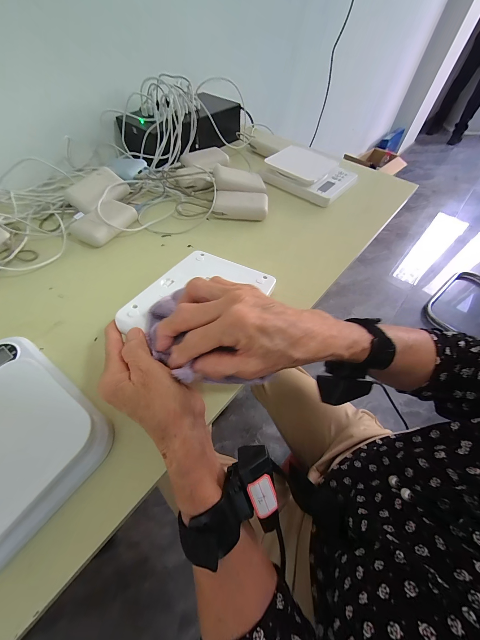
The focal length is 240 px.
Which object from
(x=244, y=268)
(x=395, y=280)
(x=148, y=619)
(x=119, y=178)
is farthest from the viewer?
(x=395, y=280)

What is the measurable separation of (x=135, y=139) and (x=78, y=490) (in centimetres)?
66.6

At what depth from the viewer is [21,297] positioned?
0.340 metres

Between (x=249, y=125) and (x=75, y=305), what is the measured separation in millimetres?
724

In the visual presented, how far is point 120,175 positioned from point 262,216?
296 millimetres

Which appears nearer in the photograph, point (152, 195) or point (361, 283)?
point (152, 195)

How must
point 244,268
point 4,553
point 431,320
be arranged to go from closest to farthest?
point 4,553 < point 244,268 < point 431,320

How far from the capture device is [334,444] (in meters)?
0.436

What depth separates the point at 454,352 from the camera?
0.267m

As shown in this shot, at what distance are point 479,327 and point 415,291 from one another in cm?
32.6

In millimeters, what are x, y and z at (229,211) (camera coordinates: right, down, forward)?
(-19, -199, 437)

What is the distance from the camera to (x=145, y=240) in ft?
1.343

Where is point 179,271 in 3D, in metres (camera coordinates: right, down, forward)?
(-0.080, -0.065, 0.318)

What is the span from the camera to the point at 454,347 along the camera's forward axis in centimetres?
26.9

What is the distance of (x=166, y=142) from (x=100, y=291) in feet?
1.250

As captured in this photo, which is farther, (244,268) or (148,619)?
(148,619)

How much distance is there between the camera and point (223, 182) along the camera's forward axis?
45.8 centimetres

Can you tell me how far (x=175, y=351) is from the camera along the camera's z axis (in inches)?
8.17

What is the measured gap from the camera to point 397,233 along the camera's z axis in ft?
5.459

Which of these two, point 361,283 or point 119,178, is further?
point 361,283

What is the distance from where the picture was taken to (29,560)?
18.8 centimetres

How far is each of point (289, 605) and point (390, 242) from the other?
73.82 inches

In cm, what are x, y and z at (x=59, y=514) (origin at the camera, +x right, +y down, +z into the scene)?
(-15.5, 16.7, 20.4)
